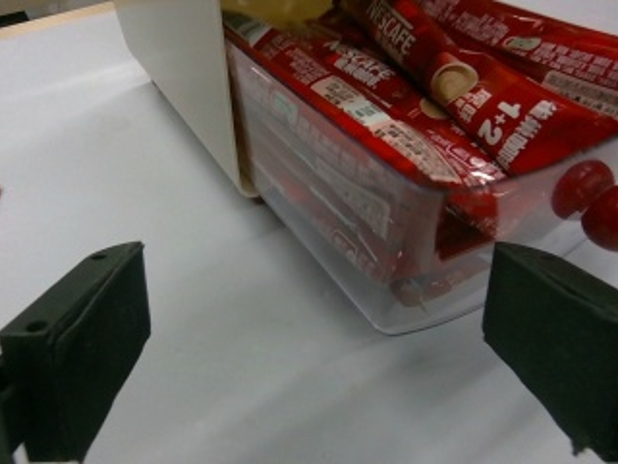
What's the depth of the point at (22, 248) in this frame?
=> 17.7 cm
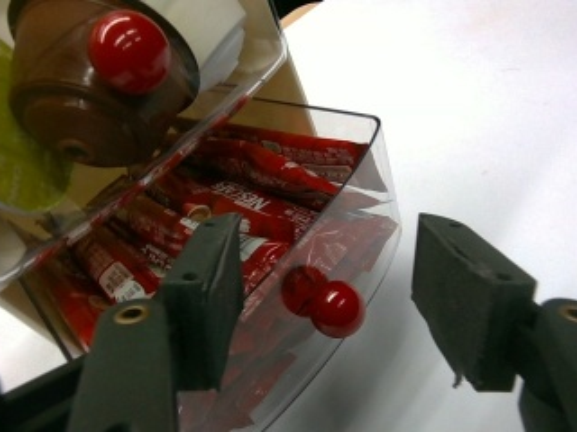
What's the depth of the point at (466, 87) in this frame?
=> 27.8 cm
